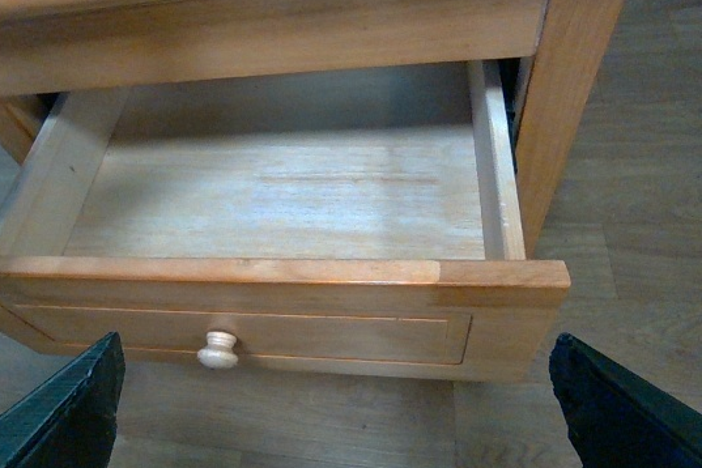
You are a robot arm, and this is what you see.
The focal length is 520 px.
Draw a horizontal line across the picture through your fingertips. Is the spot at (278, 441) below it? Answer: yep
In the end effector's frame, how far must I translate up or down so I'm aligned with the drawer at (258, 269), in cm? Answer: down: 7.7 cm
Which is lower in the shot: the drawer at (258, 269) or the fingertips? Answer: the fingertips
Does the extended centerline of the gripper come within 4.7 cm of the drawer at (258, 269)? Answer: nope
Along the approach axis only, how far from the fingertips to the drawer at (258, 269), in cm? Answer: 13.8 cm
